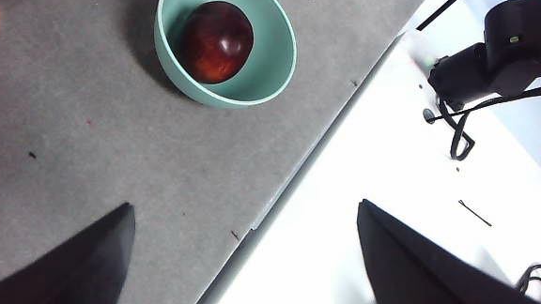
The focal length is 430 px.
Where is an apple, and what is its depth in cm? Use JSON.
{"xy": [216, 37], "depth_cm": 31.9}
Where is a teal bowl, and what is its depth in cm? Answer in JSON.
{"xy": [266, 72], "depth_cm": 36.9}
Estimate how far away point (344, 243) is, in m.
0.389
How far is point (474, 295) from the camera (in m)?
0.074
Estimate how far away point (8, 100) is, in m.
0.289
